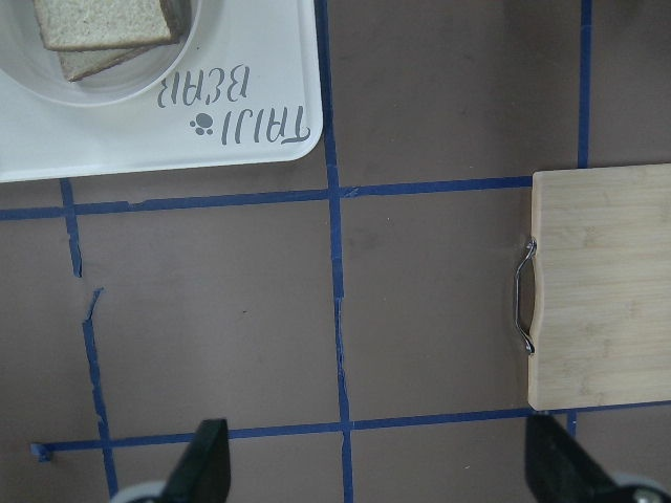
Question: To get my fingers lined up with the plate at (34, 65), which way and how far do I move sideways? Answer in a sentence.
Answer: Taken left-right from the claw, the plate at (34, 65) is located 27.9 cm left.

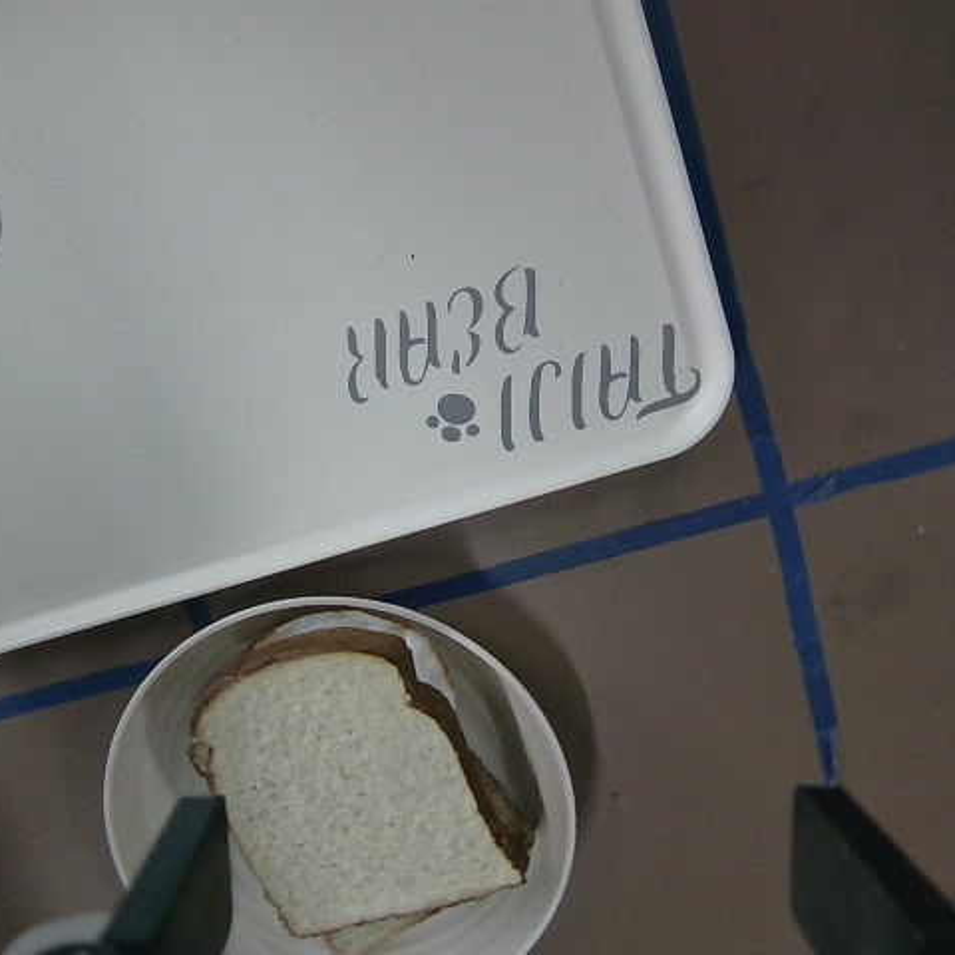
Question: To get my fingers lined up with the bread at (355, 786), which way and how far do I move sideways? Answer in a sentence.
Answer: Taken left-right from the claw, the bread at (355, 786) is located 4.5 cm left.

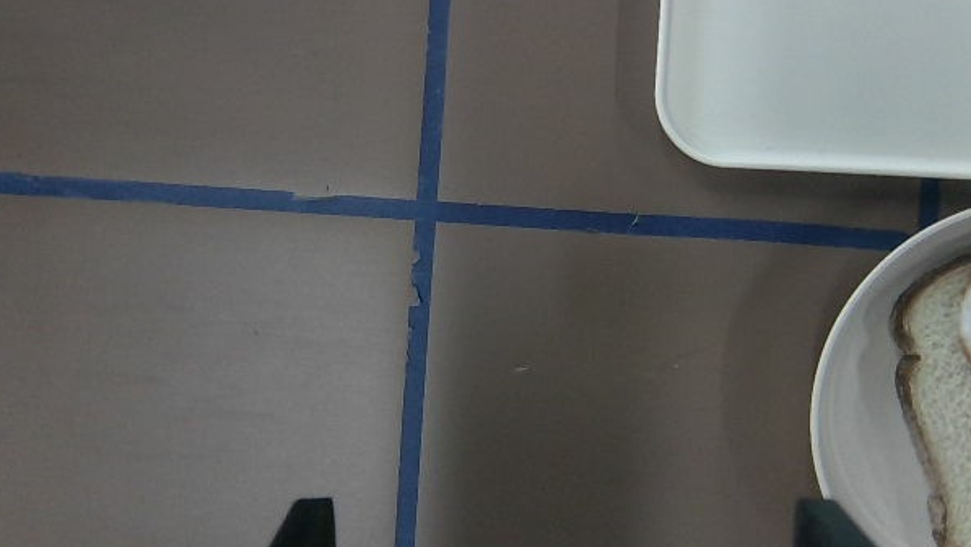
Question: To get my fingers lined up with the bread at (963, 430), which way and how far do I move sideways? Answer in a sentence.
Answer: Taken left-right from the claw, the bread at (963, 430) is located 19.9 cm right.

